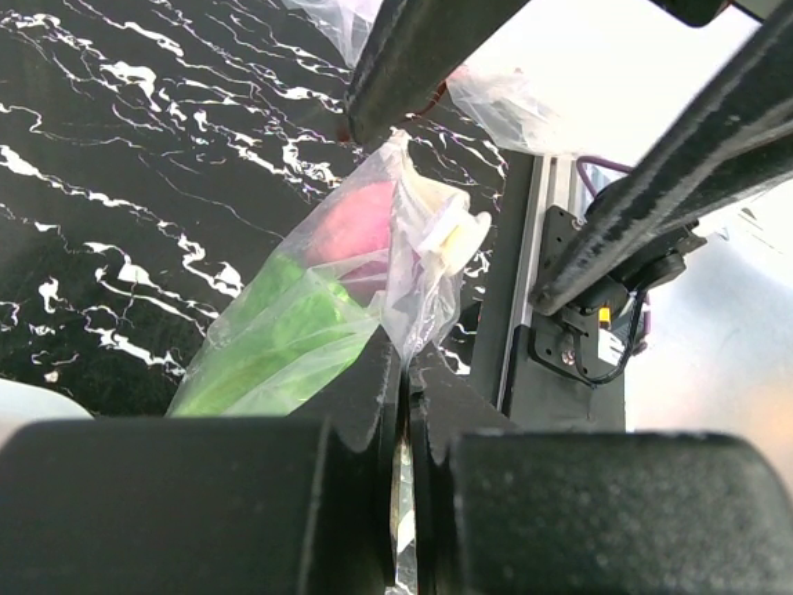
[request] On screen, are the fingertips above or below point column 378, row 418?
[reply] above
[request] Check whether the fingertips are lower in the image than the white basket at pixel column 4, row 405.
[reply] no
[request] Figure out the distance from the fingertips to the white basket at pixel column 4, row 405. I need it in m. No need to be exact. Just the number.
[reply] 0.16
